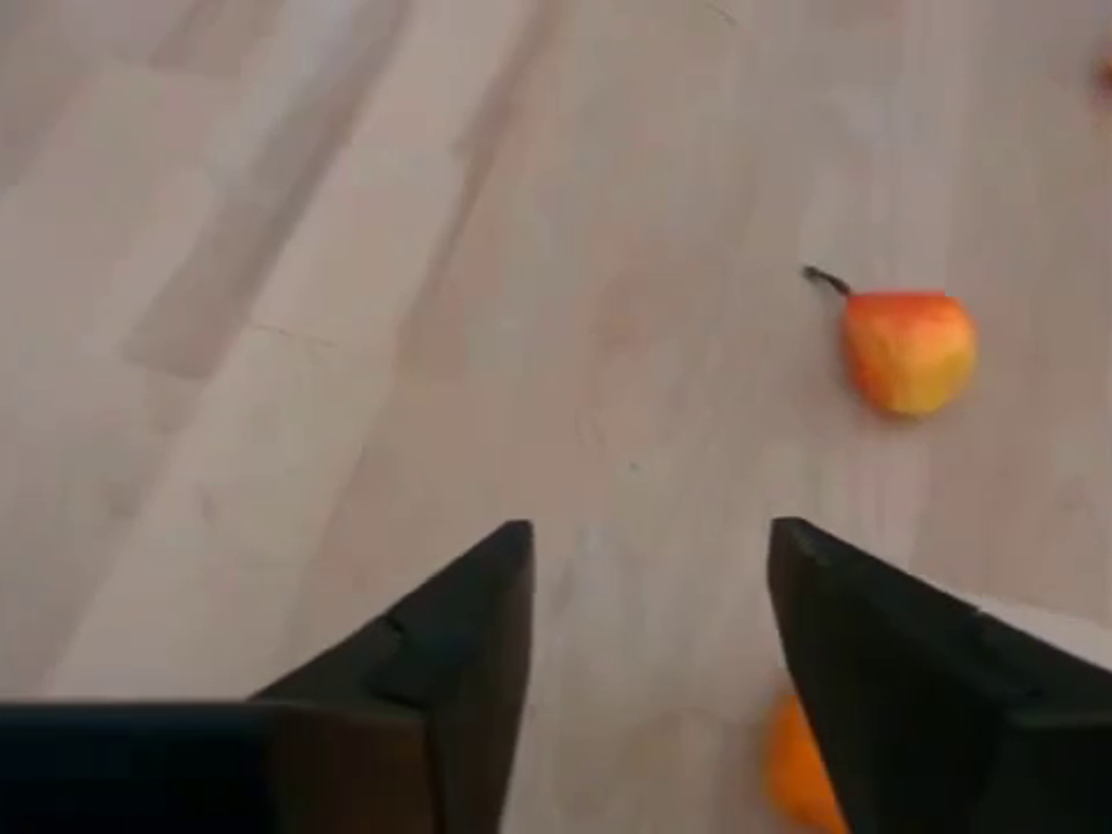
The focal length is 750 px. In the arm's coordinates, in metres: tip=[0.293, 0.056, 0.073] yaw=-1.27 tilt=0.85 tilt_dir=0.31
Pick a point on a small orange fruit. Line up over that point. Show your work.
Small orange fruit: at (802, 798)
Spot straight below the gripper: (626, 646)
Offset right in the picture: about 0.033 m
Offset up in the picture: about -0.031 m
Picture right, in the arm's axes = (cos(yaw), sin(yaw)) = (cos(-1.27), sin(-1.27)) = (0.296, -0.955)
Picture up, in the arm's axes = (-sin(yaw), cos(yaw)) = (0.955, 0.296)
Move = offset right * picture right + offset up * picture up = 0.033 * (0.296, -0.955) + (-0.031) * (0.955, 0.296) = (-0.020, -0.041) m
New position = tip + move = (0.293, 0.056) + (-0.020, -0.041) = (0.273, 0.015) m
Length of the move = sqrt((-0.020)^2 + (-0.041)^2) = 0.046 m
Lined up to begin with (within 0.02 m)? 0.046 >= 0.02, so no
